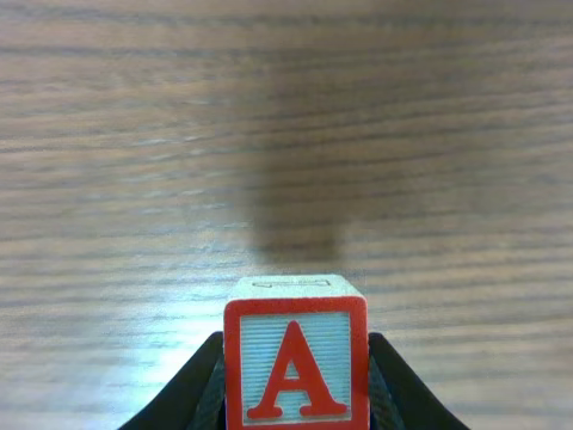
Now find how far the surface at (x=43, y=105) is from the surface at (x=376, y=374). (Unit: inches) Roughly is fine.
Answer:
5 inches
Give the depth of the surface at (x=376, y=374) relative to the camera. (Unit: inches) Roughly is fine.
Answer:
3 inches
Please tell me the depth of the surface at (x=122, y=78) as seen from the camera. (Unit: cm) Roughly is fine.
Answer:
13 centimetres
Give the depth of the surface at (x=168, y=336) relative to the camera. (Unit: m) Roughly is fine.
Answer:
0.14 metres
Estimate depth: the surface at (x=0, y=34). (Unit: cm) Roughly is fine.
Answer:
13 centimetres
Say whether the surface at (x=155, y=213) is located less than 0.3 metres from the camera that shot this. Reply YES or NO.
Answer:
YES
